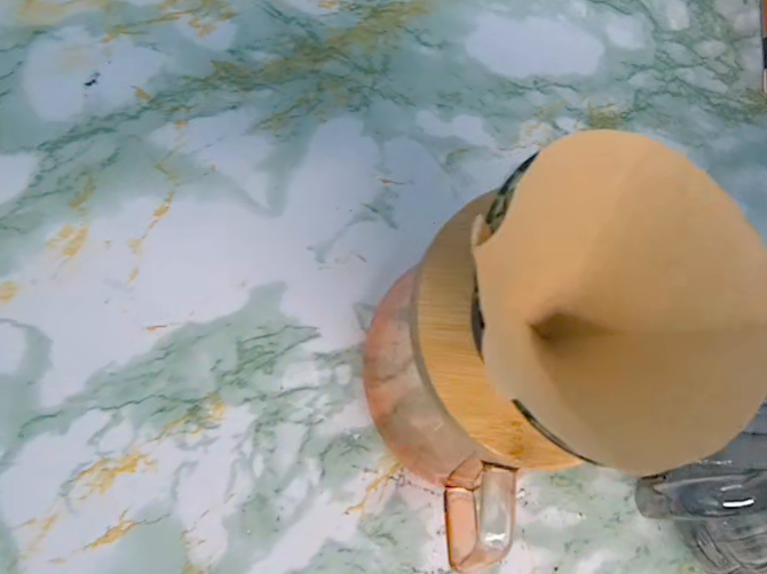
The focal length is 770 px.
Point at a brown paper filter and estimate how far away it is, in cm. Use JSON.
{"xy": [632, 303], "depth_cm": 27.5}
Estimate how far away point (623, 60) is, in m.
0.459
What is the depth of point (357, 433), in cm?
35.1
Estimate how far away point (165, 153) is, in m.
0.358
